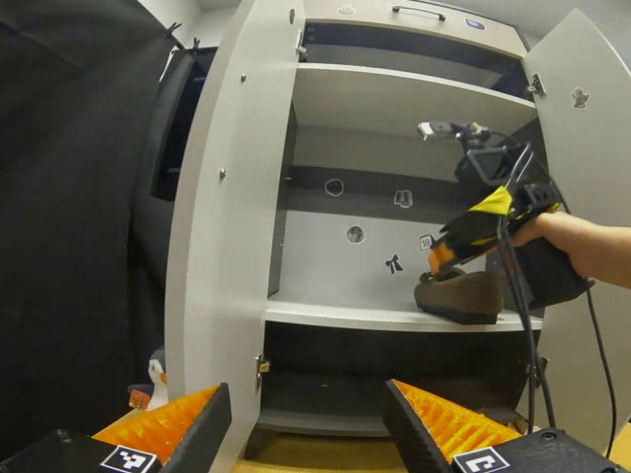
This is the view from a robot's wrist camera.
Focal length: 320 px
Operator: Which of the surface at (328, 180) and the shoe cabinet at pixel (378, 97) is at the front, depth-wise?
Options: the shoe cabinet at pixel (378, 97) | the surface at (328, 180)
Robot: the shoe cabinet at pixel (378, 97)
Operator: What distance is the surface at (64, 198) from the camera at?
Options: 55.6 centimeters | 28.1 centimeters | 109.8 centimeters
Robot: 55.6 centimeters
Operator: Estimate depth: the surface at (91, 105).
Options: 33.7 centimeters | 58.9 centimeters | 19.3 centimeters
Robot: 58.9 centimeters
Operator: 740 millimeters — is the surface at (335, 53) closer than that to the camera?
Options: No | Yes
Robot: Yes
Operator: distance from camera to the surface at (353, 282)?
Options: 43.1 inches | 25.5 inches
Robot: 25.5 inches
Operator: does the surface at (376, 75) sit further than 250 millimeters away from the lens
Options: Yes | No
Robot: Yes
